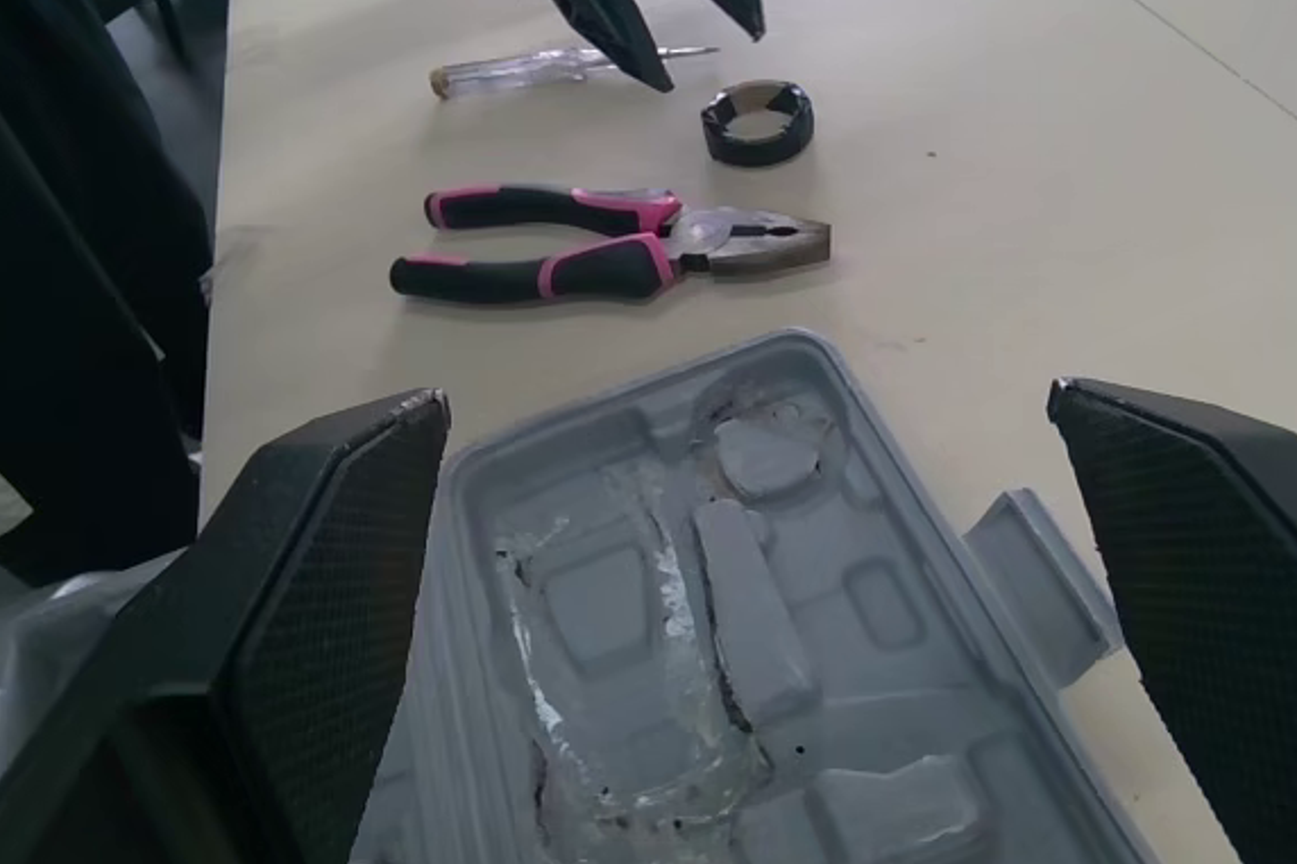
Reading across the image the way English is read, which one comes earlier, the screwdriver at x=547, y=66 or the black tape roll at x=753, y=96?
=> the screwdriver
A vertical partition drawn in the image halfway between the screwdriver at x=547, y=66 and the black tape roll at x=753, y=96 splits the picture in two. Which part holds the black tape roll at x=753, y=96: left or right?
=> right
